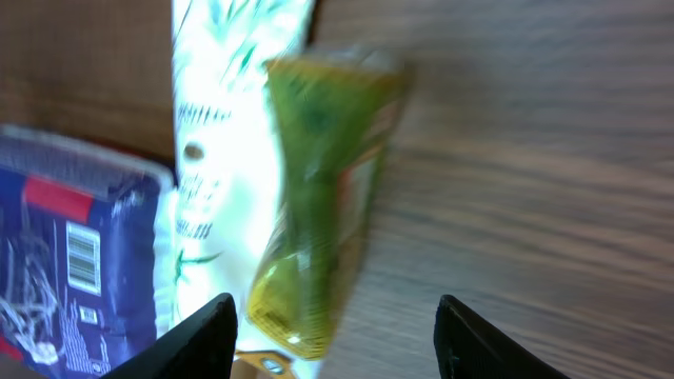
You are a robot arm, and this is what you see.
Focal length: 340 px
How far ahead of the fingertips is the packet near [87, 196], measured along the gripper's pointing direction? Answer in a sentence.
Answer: Along where the gripper points, the separation between its tips and the packet near [87, 196] is 2.5 in.
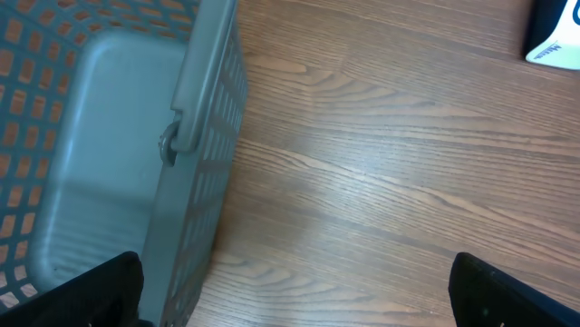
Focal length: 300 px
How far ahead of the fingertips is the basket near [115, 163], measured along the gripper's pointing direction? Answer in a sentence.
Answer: Along where the gripper points, the separation between its tips and the basket near [115, 163] is 11.9 in.
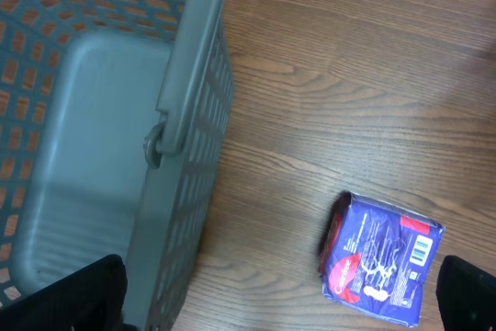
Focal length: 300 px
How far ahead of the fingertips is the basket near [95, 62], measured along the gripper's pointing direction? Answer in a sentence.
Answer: Along where the gripper points, the separation between its tips and the basket near [95, 62] is 14.5 in.
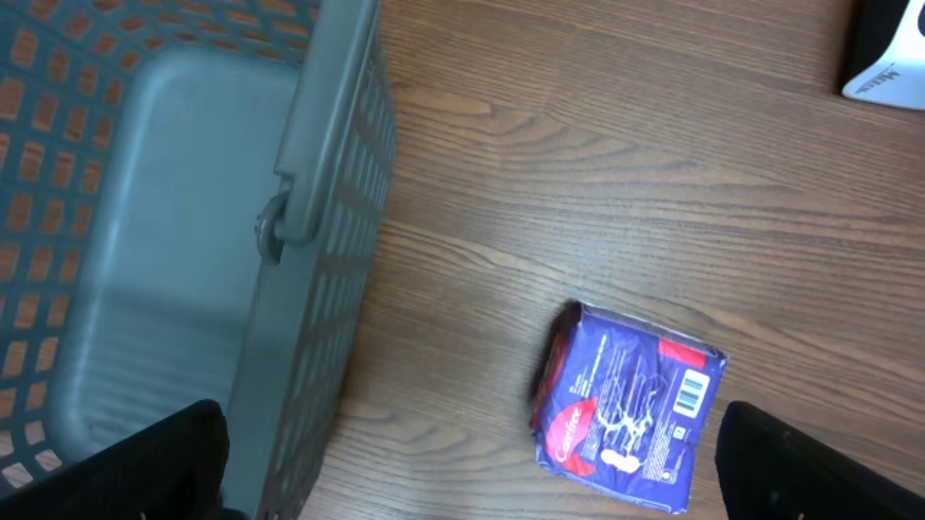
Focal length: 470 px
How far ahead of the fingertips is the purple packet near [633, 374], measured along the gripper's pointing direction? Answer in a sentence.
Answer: Along where the gripper points, the separation between its tips and the purple packet near [633, 374] is 8.1 in.
